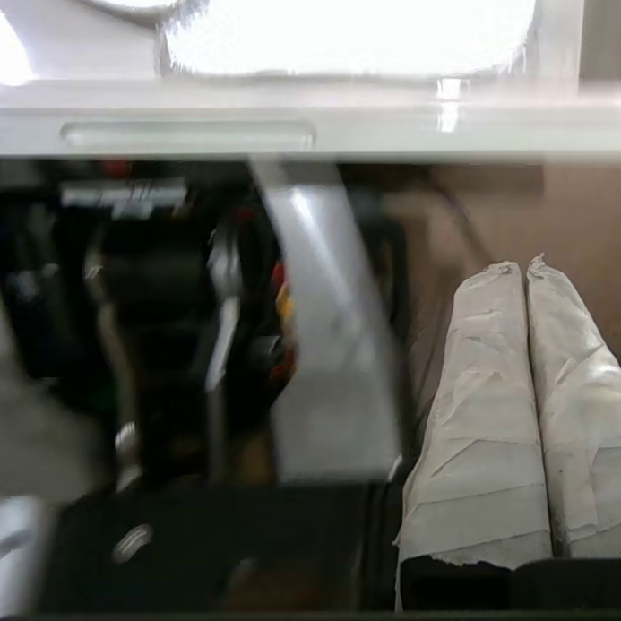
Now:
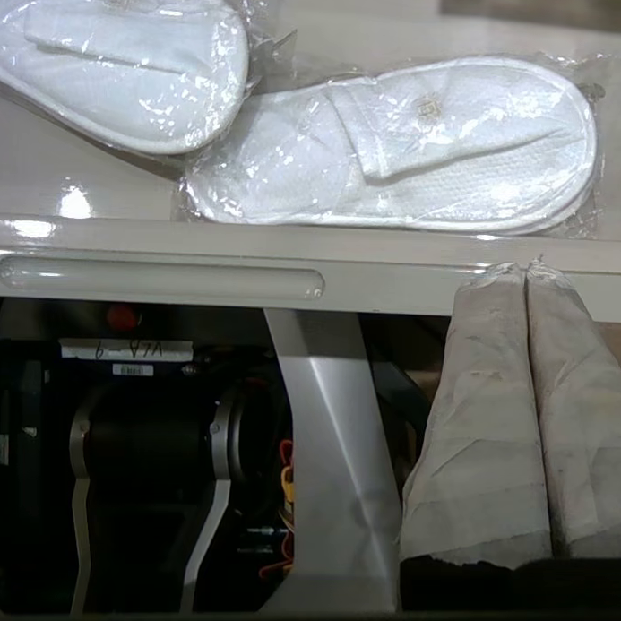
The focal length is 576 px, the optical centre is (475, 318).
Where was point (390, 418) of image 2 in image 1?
[369, 238]
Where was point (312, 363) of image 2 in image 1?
[295, 194]
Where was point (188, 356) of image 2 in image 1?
[182, 191]
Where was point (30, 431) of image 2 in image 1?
[52, 266]
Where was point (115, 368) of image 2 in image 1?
[116, 207]
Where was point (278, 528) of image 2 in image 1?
[282, 335]
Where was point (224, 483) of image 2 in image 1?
[232, 300]
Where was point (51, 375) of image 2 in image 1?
[57, 216]
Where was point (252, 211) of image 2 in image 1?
[229, 63]
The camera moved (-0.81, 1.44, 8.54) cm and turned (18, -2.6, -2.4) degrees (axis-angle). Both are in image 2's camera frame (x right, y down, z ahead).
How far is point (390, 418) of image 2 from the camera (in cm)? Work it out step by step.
Same point in image 1: (369, 238)
Lens distortion: small
Corrected for the turn = (369, 238) rotated by (-18, 2.6, 2.4) degrees = (395, 417)
Disparity in x = 395 - 390 = 5 px, too small to triangulate
Depth ~ 59.3 cm
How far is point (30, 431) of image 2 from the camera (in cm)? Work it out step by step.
Same point in image 1: (52, 266)
Lens distortion: too large to triangulate
Depth ~ 59.0 cm
